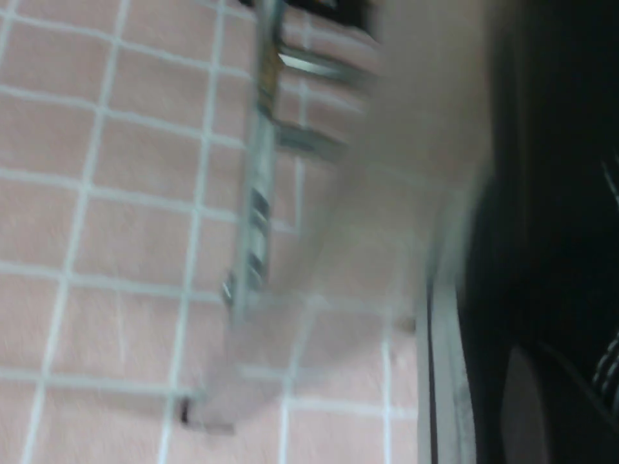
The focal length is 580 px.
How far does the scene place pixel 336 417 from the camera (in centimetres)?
25.9

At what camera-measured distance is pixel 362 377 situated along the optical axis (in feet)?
0.887

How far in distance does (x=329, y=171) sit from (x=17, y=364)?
169 millimetres

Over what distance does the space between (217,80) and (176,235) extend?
0.301 feet

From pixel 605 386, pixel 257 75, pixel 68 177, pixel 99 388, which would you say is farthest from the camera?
pixel 257 75

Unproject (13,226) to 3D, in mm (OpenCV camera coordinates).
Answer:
(-123, -2, 247)

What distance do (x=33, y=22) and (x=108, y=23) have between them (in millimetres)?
34

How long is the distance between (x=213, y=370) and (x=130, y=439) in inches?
1.64

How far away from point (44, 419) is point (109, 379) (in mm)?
26

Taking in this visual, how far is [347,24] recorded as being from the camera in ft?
1.160

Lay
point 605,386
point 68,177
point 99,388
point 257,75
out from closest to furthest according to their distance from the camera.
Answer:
point 605,386, point 99,388, point 68,177, point 257,75

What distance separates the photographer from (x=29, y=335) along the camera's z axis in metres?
0.232

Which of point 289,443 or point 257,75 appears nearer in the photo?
point 289,443

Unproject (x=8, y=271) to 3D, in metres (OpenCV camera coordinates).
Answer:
(-0.121, 0.016, 0.239)

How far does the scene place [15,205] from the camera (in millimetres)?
250

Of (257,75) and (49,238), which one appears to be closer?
(49,238)

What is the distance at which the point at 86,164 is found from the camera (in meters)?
0.268

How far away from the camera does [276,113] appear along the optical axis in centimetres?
31.5

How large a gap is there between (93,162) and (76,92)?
0.125 feet

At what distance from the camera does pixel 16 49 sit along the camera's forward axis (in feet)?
0.918

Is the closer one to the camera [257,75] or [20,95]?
[20,95]

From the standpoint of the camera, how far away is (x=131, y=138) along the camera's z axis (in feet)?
0.918

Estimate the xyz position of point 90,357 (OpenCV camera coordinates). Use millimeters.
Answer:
(-87, 50, 236)
